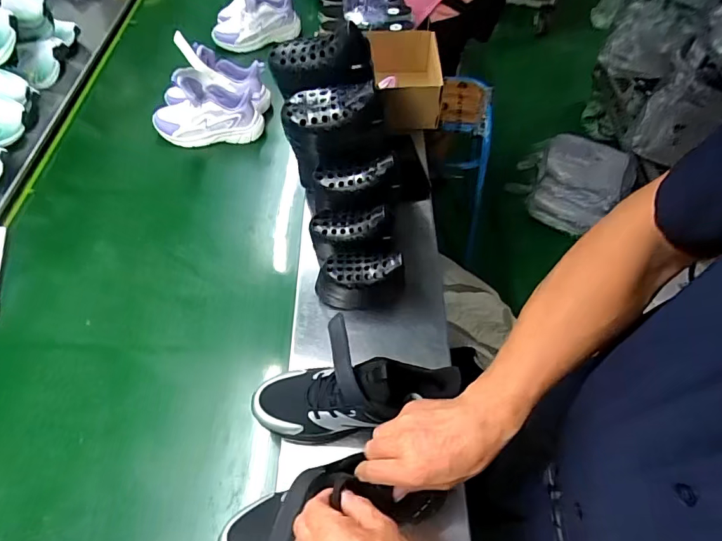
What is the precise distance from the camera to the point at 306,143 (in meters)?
0.688

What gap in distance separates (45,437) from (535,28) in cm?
254.2

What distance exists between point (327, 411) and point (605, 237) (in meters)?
0.351

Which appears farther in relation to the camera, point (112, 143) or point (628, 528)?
point (112, 143)

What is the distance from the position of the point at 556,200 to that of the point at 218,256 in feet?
4.132

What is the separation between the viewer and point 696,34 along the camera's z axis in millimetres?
1370

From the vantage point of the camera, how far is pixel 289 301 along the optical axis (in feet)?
2.463

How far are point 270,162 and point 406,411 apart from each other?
28.47 inches

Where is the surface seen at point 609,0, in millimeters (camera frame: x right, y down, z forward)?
(940, -1020, 1718)

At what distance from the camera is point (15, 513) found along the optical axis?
1.811 ft

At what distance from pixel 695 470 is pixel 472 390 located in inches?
7.93

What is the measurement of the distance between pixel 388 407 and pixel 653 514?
11.46 inches

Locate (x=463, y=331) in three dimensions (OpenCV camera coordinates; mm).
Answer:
(312, 185, 1358)

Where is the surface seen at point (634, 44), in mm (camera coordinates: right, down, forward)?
(1093, -905, 1815)

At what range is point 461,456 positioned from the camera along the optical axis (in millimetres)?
397

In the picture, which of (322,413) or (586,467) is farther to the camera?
(322,413)

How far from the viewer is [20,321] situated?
2.369 ft

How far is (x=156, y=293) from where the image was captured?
0.738 meters

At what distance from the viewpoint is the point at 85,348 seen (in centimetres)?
68.4

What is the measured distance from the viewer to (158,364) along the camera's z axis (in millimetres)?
671

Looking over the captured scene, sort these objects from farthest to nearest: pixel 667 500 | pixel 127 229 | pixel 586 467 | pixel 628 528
pixel 127 229 → pixel 586 467 → pixel 628 528 → pixel 667 500

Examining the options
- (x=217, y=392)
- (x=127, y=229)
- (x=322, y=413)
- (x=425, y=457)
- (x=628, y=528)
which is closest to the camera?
(x=628, y=528)

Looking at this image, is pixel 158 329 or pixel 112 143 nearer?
pixel 158 329
